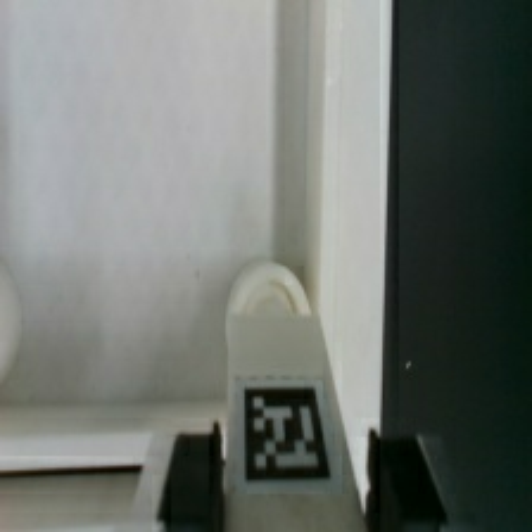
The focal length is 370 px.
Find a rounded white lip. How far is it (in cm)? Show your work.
Location: (269, 295)
Edge pixels: (230, 294), (301, 286)
Size in the image = √((301 − 230)² + (294 − 286)²) = 71 px
Real size ≈ 3.1 cm
Distance from the camera = focal length × real size / size in the image = 370 × 3.1 / 71 = 16.2 cm
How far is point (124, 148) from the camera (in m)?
0.156
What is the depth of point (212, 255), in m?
0.164
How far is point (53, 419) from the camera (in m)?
0.150
